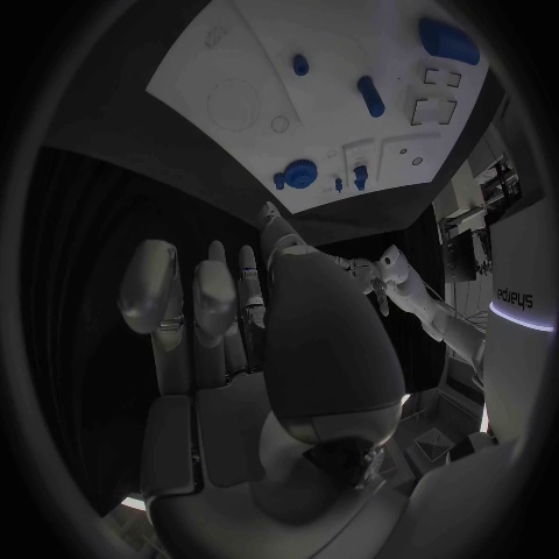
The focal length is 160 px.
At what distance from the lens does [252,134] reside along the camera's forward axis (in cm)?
17.5

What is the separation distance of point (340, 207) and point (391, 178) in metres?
0.160

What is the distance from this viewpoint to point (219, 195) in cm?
30.1

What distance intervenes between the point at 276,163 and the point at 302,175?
0.152ft

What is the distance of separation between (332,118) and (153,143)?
24.0 cm

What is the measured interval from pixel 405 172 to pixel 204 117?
0.365 m

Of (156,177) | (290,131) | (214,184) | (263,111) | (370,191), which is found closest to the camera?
(263,111)

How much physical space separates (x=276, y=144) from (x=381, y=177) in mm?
226

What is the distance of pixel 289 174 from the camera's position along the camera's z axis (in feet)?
0.803

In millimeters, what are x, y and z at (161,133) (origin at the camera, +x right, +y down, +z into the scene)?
(-149, -153, 139)

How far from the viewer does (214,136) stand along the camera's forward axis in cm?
16.7

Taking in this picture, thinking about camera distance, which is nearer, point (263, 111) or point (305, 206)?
point (263, 111)

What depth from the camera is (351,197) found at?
349mm

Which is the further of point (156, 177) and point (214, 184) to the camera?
point (214, 184)

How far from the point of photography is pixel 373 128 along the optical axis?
0.159 meters

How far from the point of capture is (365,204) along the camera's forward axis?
0.379m

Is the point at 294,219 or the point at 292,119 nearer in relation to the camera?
the point at 292,119

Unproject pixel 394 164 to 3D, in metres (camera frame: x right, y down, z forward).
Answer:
(0.222, -0.171, 0.214)

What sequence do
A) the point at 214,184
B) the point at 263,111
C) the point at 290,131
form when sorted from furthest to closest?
the point at 214,184, the point at 290,131, the point at 263,111

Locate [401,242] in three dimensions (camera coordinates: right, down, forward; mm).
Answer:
(1032, -238, 1032)

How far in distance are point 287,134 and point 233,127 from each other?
0.072 m

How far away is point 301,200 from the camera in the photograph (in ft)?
1.165

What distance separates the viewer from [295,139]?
0.189 metres
